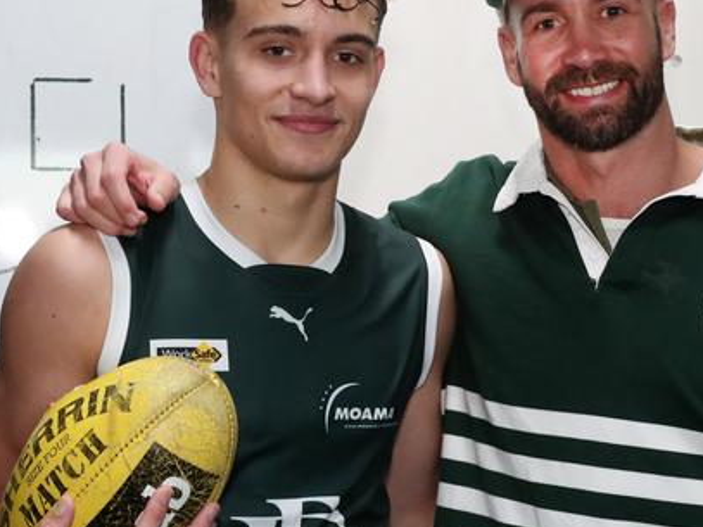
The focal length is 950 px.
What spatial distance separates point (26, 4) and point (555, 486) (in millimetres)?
999

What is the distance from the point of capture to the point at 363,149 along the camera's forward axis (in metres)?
1.51

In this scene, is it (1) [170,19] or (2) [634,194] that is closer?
(2) [634,194]

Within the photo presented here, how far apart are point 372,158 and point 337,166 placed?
1.46 ft

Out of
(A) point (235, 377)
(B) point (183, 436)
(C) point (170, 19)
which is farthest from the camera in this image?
(C) point (170, 19)

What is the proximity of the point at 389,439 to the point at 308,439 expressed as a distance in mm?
123

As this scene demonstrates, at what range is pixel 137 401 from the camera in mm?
847

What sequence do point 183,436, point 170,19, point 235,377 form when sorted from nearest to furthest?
point 183,436 → point 235,377 → point 170,19

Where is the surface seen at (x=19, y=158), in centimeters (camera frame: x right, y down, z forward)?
(-48, -15, 142)

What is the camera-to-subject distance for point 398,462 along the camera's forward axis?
4.00ft

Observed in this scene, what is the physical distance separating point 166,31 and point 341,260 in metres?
0.54

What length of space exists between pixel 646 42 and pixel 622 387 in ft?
1.32

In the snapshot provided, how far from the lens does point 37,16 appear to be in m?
1.41

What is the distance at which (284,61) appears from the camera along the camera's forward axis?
1.03 meters

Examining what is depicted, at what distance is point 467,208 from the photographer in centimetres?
121

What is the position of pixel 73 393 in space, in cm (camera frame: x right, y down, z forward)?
(-25, 12, 90)

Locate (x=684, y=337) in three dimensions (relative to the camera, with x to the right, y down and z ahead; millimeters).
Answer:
(362, 81, 1021)

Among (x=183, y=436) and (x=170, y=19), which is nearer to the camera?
(x=183, y=436)

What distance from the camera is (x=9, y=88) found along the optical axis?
1406 mm

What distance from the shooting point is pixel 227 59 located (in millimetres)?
1055

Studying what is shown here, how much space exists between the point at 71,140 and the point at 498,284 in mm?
686

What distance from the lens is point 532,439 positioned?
107cm
